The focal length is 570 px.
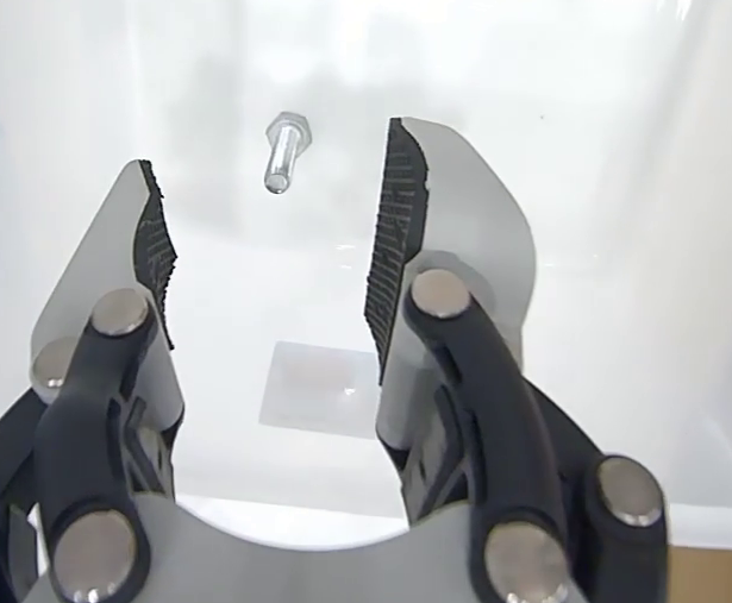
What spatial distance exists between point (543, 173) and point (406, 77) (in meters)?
0.059

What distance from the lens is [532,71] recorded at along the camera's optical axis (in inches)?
6.93

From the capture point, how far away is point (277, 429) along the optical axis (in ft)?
0.500

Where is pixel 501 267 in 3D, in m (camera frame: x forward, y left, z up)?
(0.100, -0.022, 0.006)

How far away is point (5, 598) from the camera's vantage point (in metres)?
0.068

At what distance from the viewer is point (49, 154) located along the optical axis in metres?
0.189

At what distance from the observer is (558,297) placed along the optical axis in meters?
0.229

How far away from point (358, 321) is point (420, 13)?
0.121 m

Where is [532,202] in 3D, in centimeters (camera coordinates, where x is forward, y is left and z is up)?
(20.4, -5.7, 3.4)

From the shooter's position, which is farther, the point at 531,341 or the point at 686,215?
the point at 531,341

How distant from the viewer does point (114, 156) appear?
0.192 metres

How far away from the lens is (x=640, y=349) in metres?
0.245

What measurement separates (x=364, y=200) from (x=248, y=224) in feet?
0.145

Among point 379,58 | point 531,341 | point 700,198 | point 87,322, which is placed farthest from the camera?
point 531,341

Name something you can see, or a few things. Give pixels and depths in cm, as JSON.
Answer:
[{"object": "small silver bolt", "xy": [280, 150], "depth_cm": 17.7}]

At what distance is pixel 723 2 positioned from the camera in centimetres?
16.4

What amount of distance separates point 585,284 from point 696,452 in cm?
7.7

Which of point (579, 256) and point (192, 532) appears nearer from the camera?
point (192, 532)
